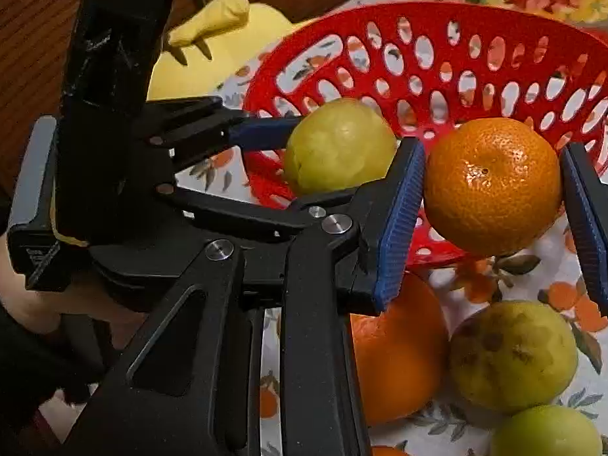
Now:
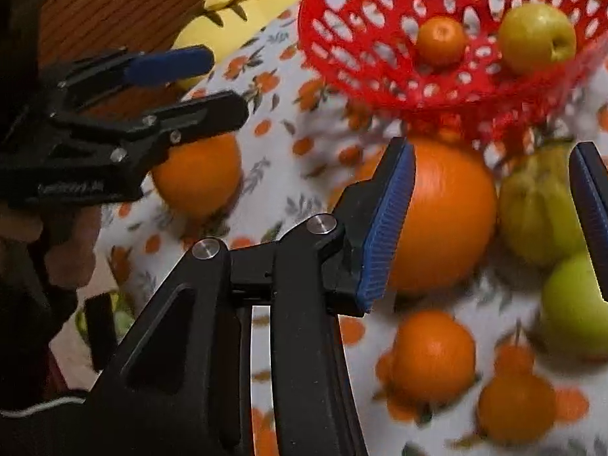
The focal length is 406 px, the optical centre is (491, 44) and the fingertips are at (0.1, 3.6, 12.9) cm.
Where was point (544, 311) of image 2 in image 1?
[496, 446]
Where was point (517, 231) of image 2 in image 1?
[467, 388]
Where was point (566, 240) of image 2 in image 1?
[518, 402]
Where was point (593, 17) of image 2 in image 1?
[571, 123]
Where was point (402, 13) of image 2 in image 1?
[363, 92]
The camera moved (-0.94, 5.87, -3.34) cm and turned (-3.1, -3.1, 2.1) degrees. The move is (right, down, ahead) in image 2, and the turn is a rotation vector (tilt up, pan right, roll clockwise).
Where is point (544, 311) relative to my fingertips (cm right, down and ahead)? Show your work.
Match in image 1: (496, 446)
Lens distortion: too large to triangulate
Depth ≈ 15.2 cm
Right of the camera ≈ 2.4 cm
Down from the camera ≈ 12.0 cm
From the fingertips = (right, down, depth) − fingertips = (2.4, 12.0, 15.2) − (0.1, 3.6, 12.9) = (2.3, 8.4, 2.3) cm
Would closing now pinch that exact spot? no
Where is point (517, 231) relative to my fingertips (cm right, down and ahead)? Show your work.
Match in image 1: (467, 388)
Lens distortion: too large to triangulate
Depth ≈ 17.2 cm
Right of the camera ≈ 1.2 cm
Down from the camera ≈ 8.6 cm
From the fingertips = (right, down, depth) − fingertips = (1.2, 8.6, 17.2) − (0.1, 3.6, 12.9) = (1.1, 5.0, 4.3) cm
Would closing now pinch that exact spot? no
